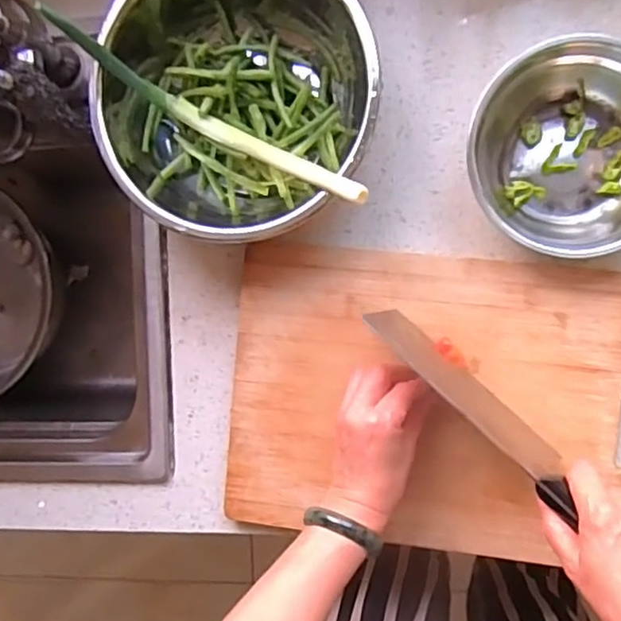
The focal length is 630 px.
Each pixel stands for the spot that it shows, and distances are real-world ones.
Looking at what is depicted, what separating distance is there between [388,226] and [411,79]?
0.427ft

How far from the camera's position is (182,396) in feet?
1.982

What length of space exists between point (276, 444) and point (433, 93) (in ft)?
1.130

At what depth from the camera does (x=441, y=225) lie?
558 mm

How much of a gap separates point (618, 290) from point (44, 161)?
0.678 metres

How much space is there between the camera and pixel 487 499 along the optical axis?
1.768 feet

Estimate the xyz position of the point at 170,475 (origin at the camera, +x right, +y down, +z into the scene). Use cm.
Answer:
(-13.3, 15.9, 60.8)

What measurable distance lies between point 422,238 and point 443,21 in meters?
0.191

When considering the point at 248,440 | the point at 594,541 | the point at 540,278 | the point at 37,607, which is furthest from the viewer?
the point at 37,607

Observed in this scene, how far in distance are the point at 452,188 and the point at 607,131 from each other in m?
0.136

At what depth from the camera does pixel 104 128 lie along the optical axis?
0.541m

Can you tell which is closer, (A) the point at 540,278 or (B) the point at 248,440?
(A) the point at 540,278

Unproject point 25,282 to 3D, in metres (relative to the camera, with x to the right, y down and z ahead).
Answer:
(-0.374, -0.035, 0.864)

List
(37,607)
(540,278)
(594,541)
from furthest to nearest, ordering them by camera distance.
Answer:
(37,607) → (540,278) → (594,541)

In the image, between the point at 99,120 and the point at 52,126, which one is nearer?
the point at 99,120

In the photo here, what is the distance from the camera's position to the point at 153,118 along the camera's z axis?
58.7 cm

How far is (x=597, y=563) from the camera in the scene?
0.377 metres

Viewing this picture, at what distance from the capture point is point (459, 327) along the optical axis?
0.541 meters

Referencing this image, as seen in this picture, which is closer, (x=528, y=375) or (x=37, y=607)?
(x=528, y=375)

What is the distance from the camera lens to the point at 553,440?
20.42 inches

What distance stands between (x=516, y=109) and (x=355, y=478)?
329mm

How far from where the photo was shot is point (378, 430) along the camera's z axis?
471 millimetres

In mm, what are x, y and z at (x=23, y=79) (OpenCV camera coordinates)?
(-241, -194, 562)
